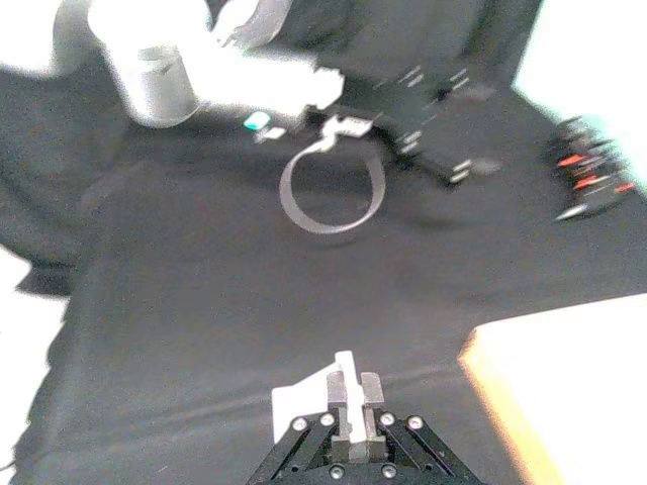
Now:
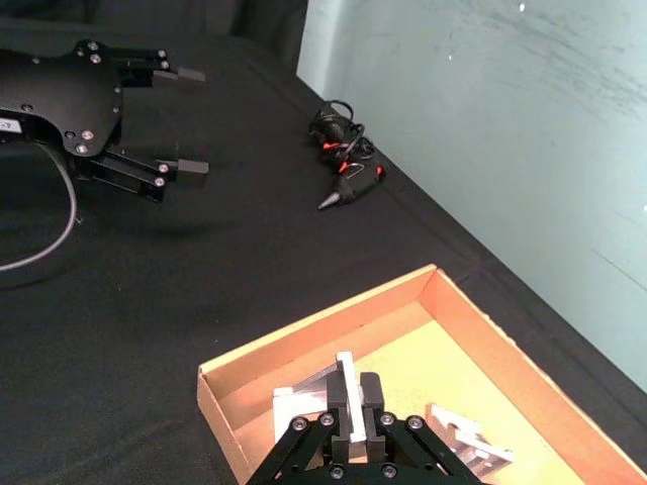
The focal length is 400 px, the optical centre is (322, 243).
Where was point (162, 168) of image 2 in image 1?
[456, 168]
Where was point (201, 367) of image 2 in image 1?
[480, 325]
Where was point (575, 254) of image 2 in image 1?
out of view
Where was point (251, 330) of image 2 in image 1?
[500, 313]
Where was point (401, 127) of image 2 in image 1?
[631, 150]
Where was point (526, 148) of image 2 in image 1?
out of view
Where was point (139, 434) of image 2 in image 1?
[419, 369]
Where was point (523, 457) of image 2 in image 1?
out of view
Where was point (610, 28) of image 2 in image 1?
out of view
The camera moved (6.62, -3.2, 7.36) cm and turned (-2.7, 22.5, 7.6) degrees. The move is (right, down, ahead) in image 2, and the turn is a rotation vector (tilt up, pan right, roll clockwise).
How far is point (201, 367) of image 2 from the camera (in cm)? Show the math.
Same point in image 1: (480, 325)
Lens distortion: small
Without the rotation = (480, 325) rotated by (2.7, -22.5, -7.6) degrees = (323, 290)
Shift in x = 323 - 201 = 122 px
Pixels from centre = 323 - 322 = 1 px
Depth = (focal length · move right - pixels from centre · move ahead) / shift = (400 · 6.62 - 1 · 7.36) / 122 = (2648 - 7.36) / 122 = 2640.64 / 122 = 21.6 cm
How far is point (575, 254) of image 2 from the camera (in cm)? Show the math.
Same point in image 1: out of view, so can't triangulate
Depth by eye ≈ 62.3 cm
